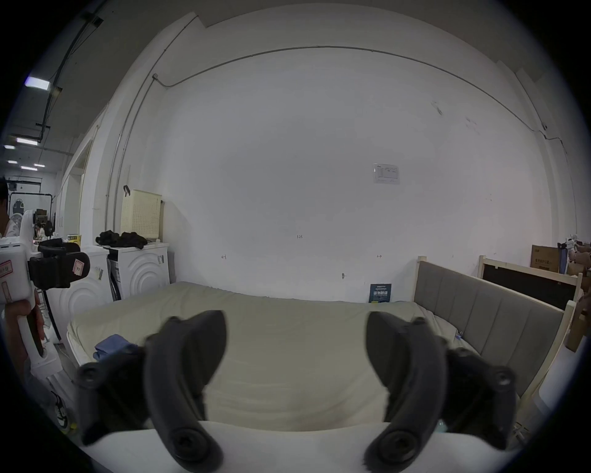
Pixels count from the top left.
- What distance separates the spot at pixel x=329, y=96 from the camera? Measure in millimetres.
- roughly 1248 mm
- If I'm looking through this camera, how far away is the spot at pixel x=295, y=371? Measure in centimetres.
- roughly 51.2 cm
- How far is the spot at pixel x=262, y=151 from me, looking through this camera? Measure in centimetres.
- roughly 134.5 cm
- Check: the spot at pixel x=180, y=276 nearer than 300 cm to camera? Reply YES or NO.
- YES
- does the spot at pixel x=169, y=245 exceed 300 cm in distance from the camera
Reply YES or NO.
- NO
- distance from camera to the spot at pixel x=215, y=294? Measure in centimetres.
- roughly 119.9 cm
